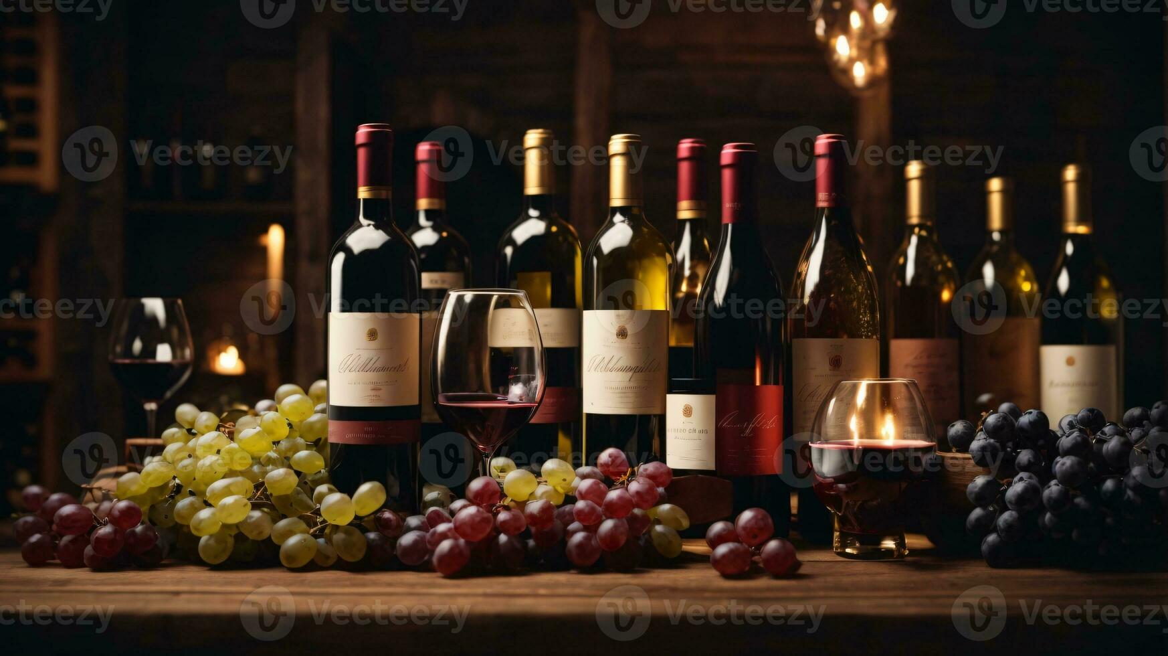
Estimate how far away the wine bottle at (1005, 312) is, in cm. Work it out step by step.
Edge pixels: (997, 176), (997, 407)
Real span ≈ 35.3 cm
Span in pixels = 407 − 176 = 231 px
Focal length ≈ 970 px
Distance = focal length × real span / span in pixels = 970 × 35.3 / 231 = 148.2 cm
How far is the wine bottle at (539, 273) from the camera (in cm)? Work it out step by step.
Edge pixels: (537, 129), (535, 468)
Real span ≈ 38.8 cm
Span in pixels = √((537 − 535)² + (468 − 129)²) = 339 px
Distance = focal length × real span / span in pixels = 970 × 38.8 / 339 = 111.0 cm
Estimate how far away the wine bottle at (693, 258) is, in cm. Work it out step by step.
Edge pixels: (696, 138), (687, 377)
Real span ≈ 30.0 cm
Span in pixels = √((696 − 687)² + (377 − 138)²) = 239 px
Distance = focal length × real span / span in pixels = 970 × 30.0 / 239 = 121.8 cm
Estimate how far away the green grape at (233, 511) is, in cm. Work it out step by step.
Edge pixels: (215, 508), (251, 508)
Real span ≈ 3.2 cm
Span in pixels = 251 − 215 = 36 px
Distance = focal length × real span / span in pixels = 970 × 3.2 / 36 = 86.2 cm
